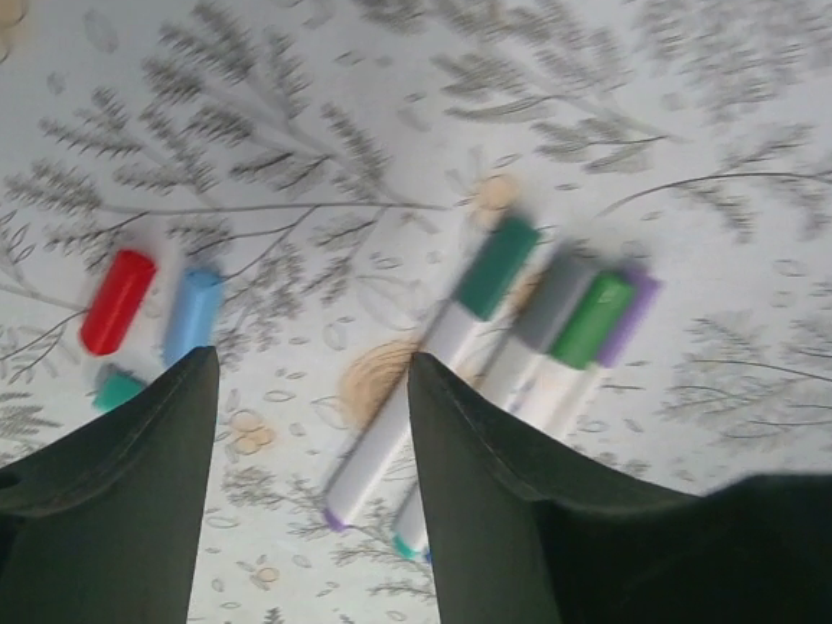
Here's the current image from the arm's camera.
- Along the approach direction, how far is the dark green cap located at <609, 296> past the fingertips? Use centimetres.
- 3.4 cm.
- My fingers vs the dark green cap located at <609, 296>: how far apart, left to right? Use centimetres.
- For the dark green cap located at <609, 296>: 8.6 cm right.
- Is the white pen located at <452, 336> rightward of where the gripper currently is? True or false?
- True
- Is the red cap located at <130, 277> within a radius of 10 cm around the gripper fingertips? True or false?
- True
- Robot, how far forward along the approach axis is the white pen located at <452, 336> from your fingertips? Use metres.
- I'd say 0.030 m.
